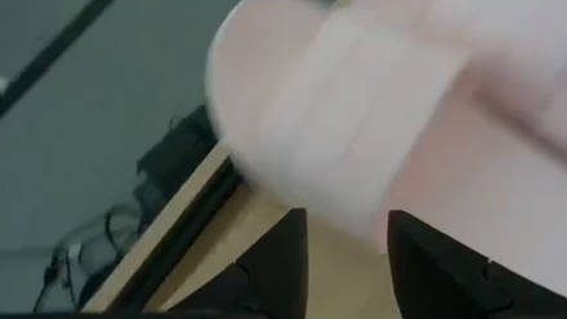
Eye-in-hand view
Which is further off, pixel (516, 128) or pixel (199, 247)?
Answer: pixel (199, 247)
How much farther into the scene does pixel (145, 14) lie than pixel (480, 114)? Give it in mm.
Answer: 1300
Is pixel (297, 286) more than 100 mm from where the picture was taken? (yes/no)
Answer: no
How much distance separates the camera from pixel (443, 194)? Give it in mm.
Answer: 189
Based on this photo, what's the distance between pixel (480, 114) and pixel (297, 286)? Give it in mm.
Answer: 160
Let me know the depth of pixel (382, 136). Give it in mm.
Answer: 180
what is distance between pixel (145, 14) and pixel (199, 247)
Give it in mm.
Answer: 1337
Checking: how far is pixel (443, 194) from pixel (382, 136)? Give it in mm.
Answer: 42
